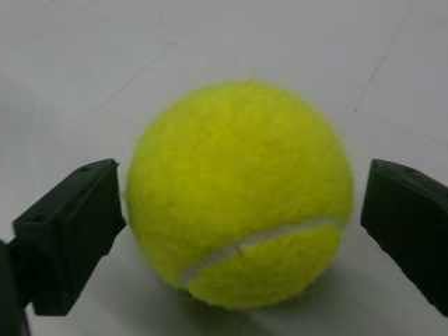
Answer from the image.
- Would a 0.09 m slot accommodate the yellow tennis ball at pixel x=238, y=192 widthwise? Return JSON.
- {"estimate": true}
